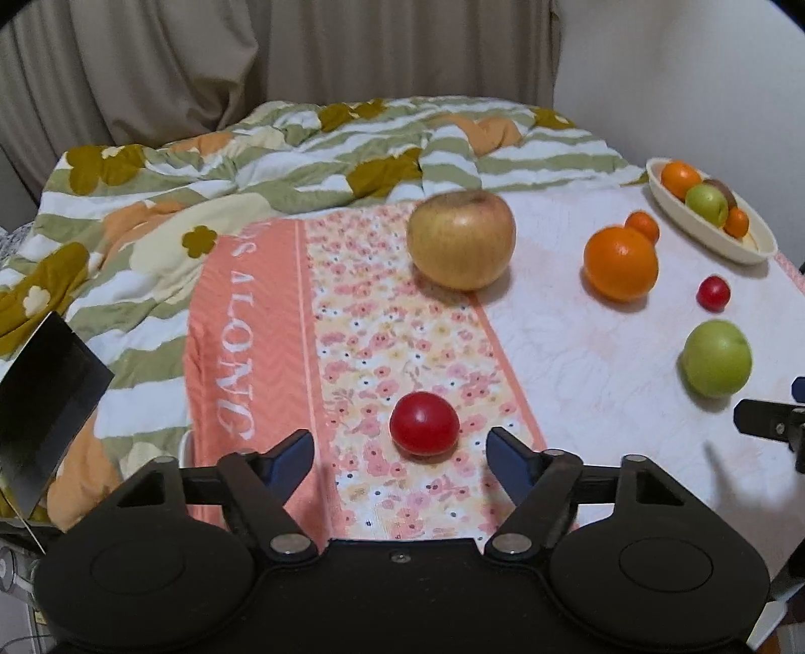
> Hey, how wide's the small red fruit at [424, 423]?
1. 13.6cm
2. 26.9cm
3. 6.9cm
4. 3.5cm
4
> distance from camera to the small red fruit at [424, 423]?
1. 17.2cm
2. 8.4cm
1
